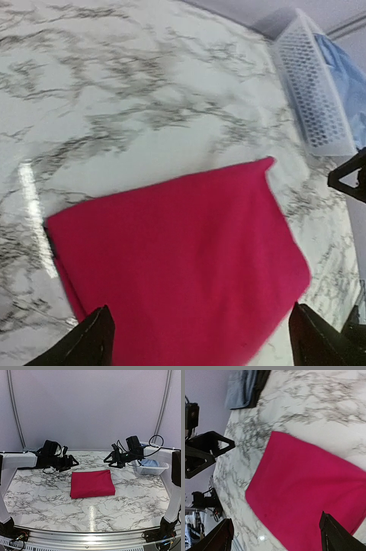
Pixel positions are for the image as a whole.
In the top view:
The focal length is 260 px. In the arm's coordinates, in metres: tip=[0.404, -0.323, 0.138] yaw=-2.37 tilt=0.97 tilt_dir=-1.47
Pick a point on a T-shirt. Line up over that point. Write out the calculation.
T-shirt: at (179, 259)
Where the gripper would land: (100, 290)
Error right in the picture ≈ 0.072 m
Error up in the picture ≈ 0.025 m
Picture right, in the arm's axes = (cos(yaw), sin(yaw)) = (cos(-2.37), sin(-2.37)) = (-0.717, -0.697)
Picture up, in the arm's axes = (-sin(yaw), cos(yaw)) = (0.697, -0.717)
Move = error right × picture right + error up × picture up = 0.072 × (-0.717, -0.697) + 0.025 × (0.697, -0.717) = (-0.034, -0.068) m
Goal = tip + move = (0.404, -0.323) + (-0.034, -0.068) = (0.370, -0.391) m
Distance to move = √((-0.034)² + (-0.068)²) = 0.076 m
Already lined up (within 0.02 m)? 0.076 ≥ 0.02, so no
